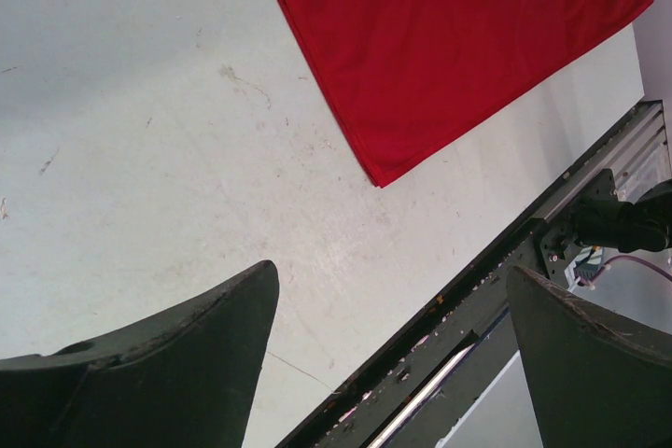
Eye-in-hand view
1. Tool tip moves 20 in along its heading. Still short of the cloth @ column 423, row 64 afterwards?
Nope
